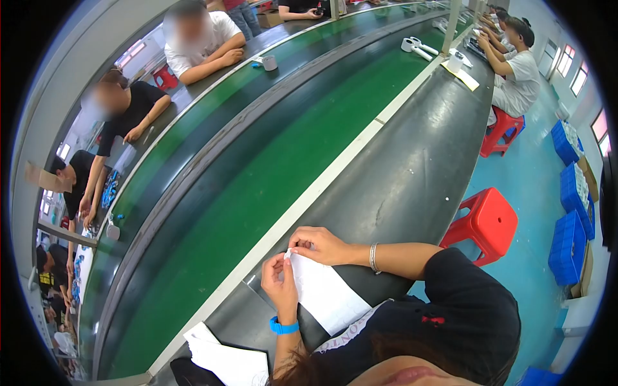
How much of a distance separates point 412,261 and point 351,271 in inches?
5.09

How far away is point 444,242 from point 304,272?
0.95m

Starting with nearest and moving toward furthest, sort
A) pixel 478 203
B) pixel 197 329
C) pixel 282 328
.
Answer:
1. pixel 282 328
2. pixel 197 329
3. pixel 478 203

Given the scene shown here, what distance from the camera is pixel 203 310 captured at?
0.39 metres

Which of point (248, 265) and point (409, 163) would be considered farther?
point (409, 163)

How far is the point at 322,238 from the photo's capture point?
365 mm

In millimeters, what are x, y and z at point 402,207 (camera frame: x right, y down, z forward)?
(212, 18, 439)

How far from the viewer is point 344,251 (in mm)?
367

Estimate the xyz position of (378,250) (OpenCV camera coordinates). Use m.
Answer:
(0.129, 0.100, 0.368)

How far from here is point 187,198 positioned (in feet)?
1.70

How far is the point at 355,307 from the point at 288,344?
0.522 ft

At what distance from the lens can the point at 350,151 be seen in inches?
19.08

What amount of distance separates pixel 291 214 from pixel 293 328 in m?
0.25

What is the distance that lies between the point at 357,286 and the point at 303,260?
12.9cm

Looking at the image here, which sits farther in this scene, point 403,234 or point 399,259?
point 403,234

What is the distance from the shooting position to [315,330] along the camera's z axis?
1.188 feet

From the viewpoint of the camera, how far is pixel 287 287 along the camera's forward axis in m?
0.34

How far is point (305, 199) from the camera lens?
454 millimetres

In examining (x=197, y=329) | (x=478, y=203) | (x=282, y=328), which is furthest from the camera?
(x=478, y=203)

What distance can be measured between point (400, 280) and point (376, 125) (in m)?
0.41

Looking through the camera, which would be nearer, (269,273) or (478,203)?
(269,273)

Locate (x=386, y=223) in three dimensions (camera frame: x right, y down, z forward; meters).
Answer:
(0.165, 0.052, 0.428)

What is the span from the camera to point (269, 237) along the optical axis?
0.43 metres
